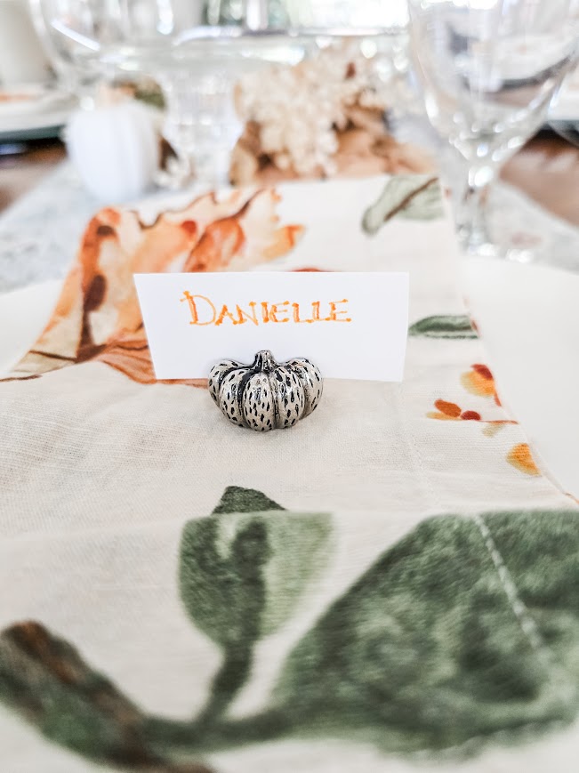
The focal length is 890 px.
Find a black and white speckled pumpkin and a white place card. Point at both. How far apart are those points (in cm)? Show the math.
Black and white speckled pumpkin: pixel (266, 391), depth ≈ 28.6 cm
White place card: pixel (276, 319), depth ≈ 31.7 cm
Difference in the image plane ≈ 2.6 cm
Depth difference = 31.7 - 28.6 = 3.1 cm
Total distance = √(difference in the image plane² + depth difference²) = √(2.6² + 3.1²) = 4.0 cm
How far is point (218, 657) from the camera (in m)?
0.222
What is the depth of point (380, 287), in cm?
31.0
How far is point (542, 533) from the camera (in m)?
0.236
